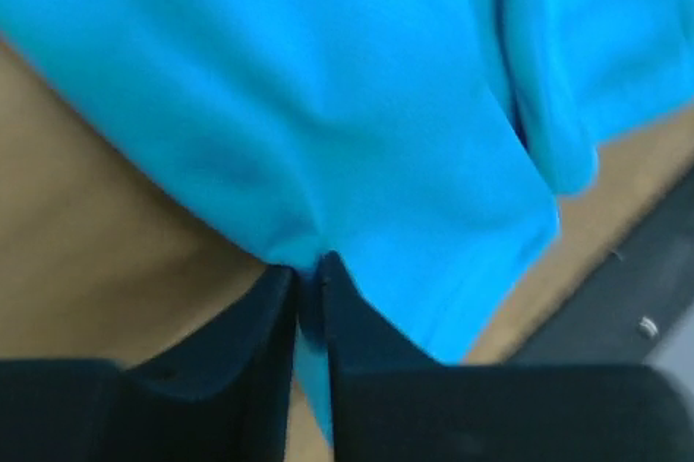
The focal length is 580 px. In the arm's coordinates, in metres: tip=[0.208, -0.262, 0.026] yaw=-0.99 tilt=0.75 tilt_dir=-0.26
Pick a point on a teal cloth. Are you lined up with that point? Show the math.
Teal cloth: at (362, 43)
Going straight down, the gripper lands at: (277, 238)
Offset right in the picture ~ 0.018 m
Offset up in the picture ~ 0.054 m
Picture right, in the arm's axes = (cos(yaw), sin(yaw)) = (cos(-0.99), sin(-0.99)) = (0.549, -0.836)
Picture up, in the arm's axes = (-sin(yaw), cos(yaw)) = (0.836, 0.549)
Move = offset right * picture right + offset up * picture up = 0.018 * (0.549, -0.836) + 0.054 * (0.836, 0.549) = (0.055, 0.015) m
Goal = tip + move = (0.208, -0.262) + (0.055, 0.015) = (0.263, -0.247) m
Length of the move = sqrt(0.055**2 + 0.015**2) = 0.057 m
Lined up (within 0.02 m)? 0.057 >= 0.02, so no
